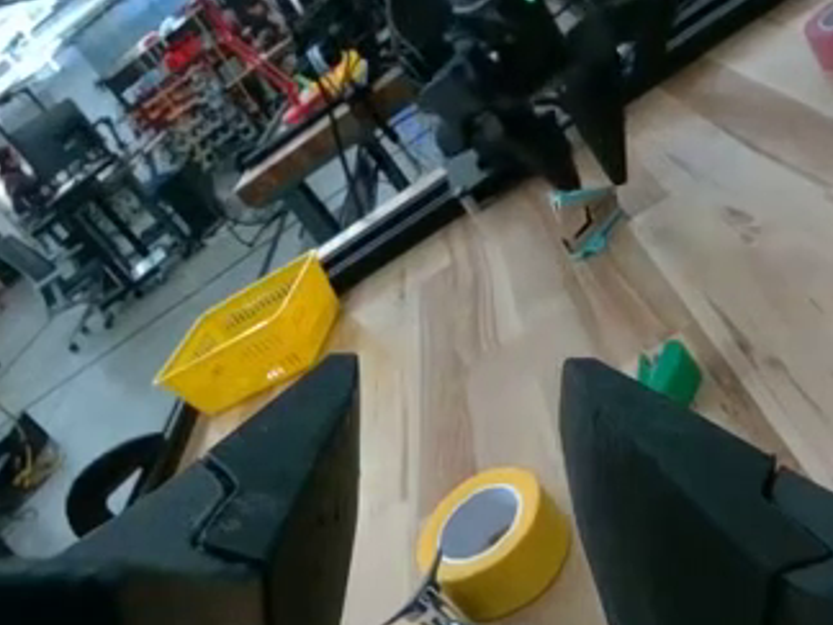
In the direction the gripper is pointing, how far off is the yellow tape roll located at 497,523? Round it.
Something like 19 cm.
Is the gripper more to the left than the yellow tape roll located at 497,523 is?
yes
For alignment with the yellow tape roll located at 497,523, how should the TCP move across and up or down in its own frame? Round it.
You'd move 3 cm to the right and 16 cm down.
